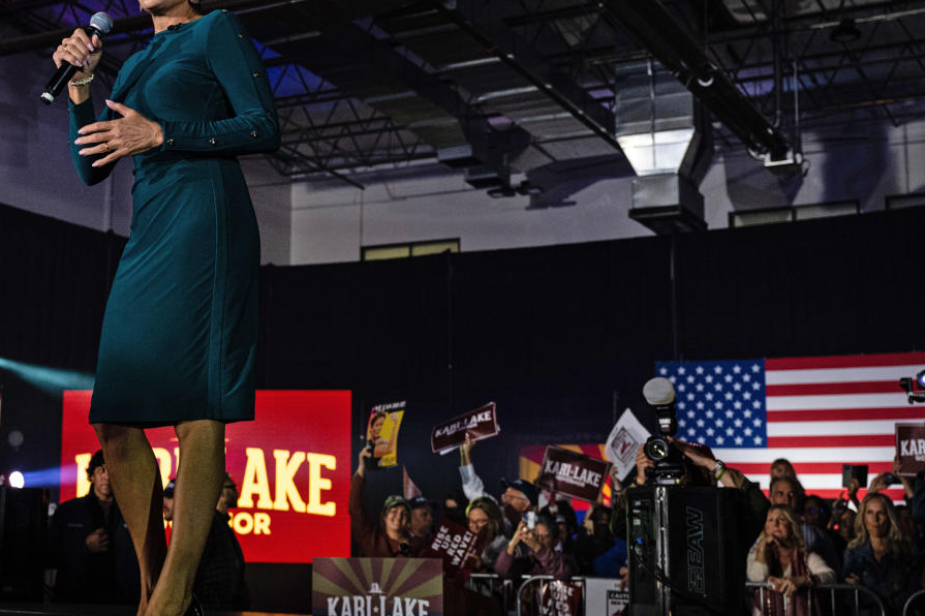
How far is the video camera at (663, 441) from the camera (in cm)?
421.1
